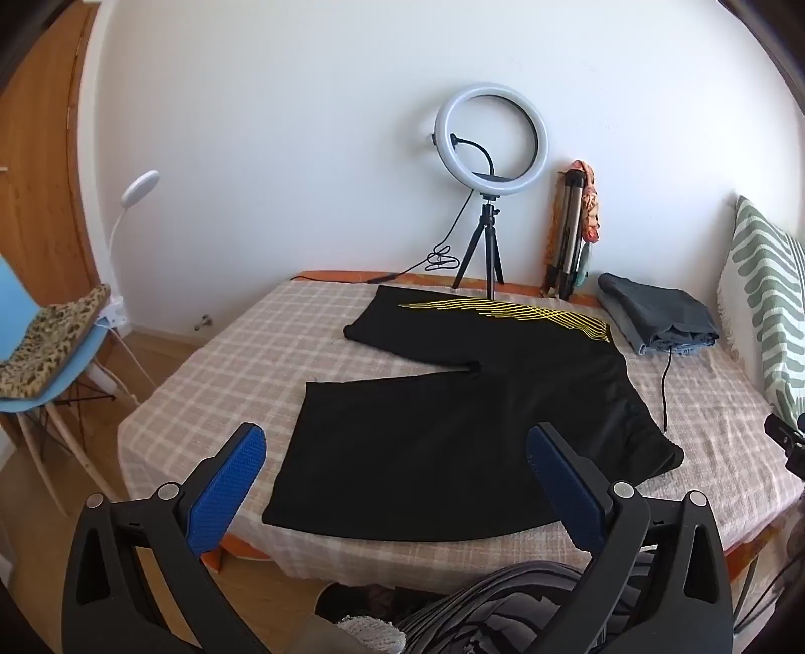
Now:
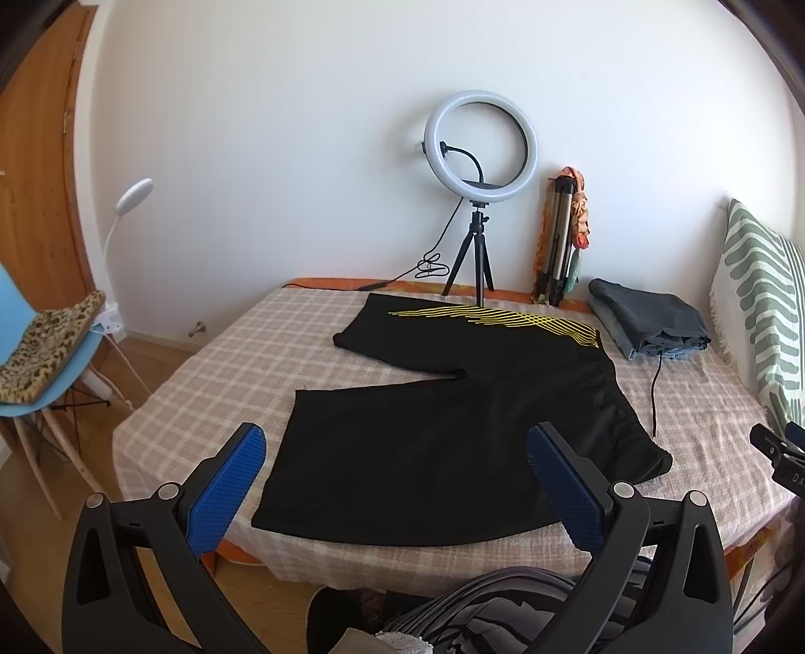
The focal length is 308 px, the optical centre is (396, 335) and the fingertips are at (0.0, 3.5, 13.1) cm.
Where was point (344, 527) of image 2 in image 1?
[353, 522]
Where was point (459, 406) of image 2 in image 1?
[473, 399]
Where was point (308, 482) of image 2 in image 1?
[319, 476]
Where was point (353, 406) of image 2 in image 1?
[364, 399]
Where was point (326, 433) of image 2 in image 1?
[338, 427]
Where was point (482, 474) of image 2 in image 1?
[496, 468]
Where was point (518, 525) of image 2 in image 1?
[533, 520]
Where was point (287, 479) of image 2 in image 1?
[298, 474]
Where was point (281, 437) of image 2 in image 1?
[292, 430]
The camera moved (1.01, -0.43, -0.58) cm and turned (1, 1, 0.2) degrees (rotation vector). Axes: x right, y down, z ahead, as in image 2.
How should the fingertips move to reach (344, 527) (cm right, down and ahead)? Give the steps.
In image 1: (353, 522)
Lens distortion: too large to triangulate
Depth by eye ≈ 24.1 cm
Right of the camera ≈ -4.8 cm
Down from the camera ≈ 17.7 cm
From the fingertips = (right, down, depth) − fingertips = (-4.8, 17.7, 24.1) − (0.0, 3.5, 13.1) = (-4.8, 14.2, 11.0) cm
Between the fingers? no
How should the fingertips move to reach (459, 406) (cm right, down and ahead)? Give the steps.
In image 1: (473, 399)
Lens distortion: small
Corrected for the turn = (473, 399) rotated by (-1, -1, -0.2) degrees = (468, 404)
Disparity in x = 468 − 459 = 9 px, too small to triangulate
Depth by eye ≈ 37.3 cm
Right of the camera ≈ 7.9 cm
Down from the camera ≈ 8.9 cm
From the fingertips = (right, down, depth) − fingertips = (7.9, 8.9, 37.3) − (0.0, 3.5, 13.1) = (7.9, 5.4, 24.2) cm
Between the fingers? no
